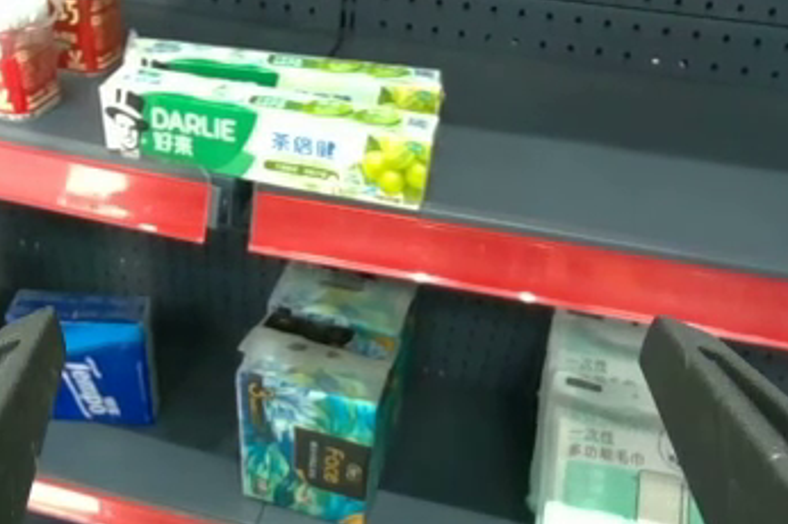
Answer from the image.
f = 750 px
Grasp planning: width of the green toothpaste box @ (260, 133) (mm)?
57mm

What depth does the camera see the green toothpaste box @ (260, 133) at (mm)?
482mm

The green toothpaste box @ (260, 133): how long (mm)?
217mm

